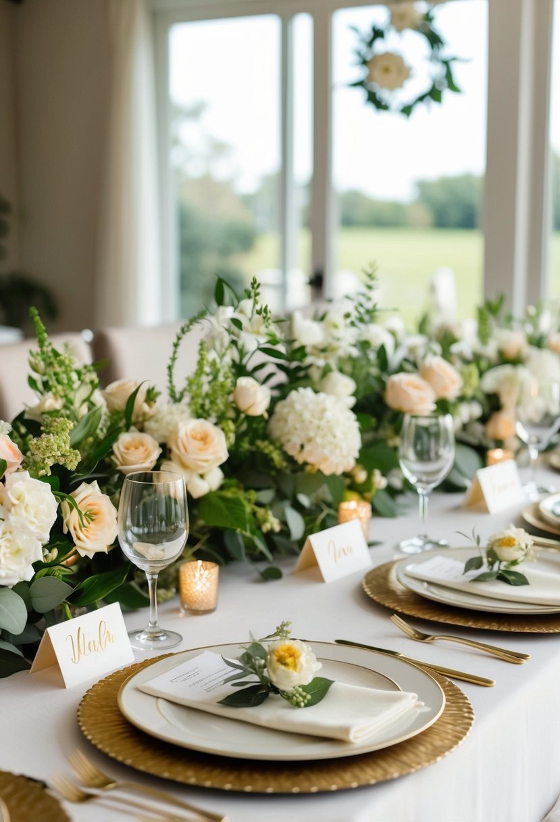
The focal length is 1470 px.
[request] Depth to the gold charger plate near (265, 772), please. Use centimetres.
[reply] 121.1
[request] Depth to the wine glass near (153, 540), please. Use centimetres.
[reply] 143.5
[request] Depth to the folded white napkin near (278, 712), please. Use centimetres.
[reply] 126.5
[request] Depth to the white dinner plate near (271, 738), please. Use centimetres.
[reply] 124.2
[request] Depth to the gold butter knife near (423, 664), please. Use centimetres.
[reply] 143.0
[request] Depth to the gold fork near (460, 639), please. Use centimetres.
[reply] 151.6
